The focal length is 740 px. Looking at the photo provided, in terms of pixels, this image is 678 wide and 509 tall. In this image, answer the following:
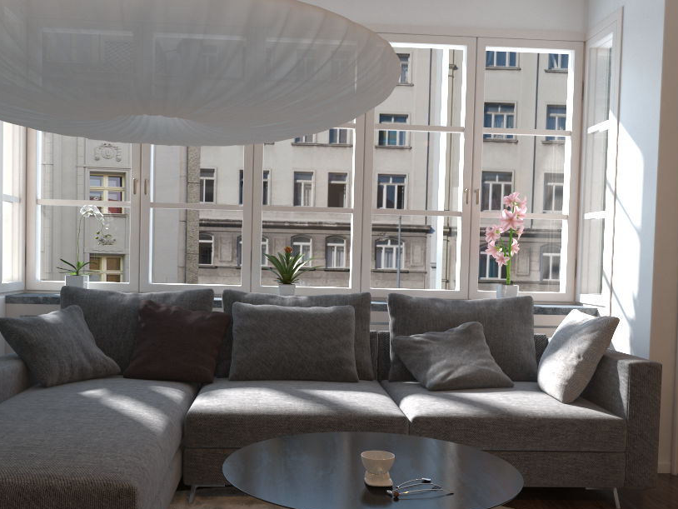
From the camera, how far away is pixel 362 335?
13.0ft

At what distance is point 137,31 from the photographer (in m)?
1.59

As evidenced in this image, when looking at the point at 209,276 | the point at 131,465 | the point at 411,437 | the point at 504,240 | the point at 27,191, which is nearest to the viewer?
the point at 131,465

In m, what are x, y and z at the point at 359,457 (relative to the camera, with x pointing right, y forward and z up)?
(0.06, 2.19, -0.61)

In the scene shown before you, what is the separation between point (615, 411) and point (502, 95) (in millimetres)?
53017

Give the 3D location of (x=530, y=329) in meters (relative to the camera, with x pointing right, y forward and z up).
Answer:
(1.06, 4.08, -0.41)

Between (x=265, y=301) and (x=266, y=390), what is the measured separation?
685 mm

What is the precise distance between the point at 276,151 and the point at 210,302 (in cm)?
5691

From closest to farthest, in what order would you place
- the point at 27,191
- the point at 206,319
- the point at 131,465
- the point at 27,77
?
the point at 27,77 < the point at 131,465 < the point at 206,319 < the point at 27,191

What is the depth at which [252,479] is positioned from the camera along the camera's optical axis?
76.2 inches

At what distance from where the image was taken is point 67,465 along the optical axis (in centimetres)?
216

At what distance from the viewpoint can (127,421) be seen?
272 centimetres

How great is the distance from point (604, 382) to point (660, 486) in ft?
2.11

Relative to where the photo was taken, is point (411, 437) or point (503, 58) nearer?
point (411, 437)

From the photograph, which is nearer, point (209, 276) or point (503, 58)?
point (503, 58)

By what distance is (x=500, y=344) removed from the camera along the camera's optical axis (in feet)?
13.0

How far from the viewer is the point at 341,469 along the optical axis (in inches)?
81.0

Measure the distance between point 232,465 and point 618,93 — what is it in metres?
3.27

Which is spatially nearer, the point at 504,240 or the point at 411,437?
the point at 411,437

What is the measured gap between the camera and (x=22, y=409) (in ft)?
9.35

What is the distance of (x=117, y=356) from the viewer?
12.3 feet

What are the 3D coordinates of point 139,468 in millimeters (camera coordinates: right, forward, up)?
(-613, 2220, -658)

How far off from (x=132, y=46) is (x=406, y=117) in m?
57.6
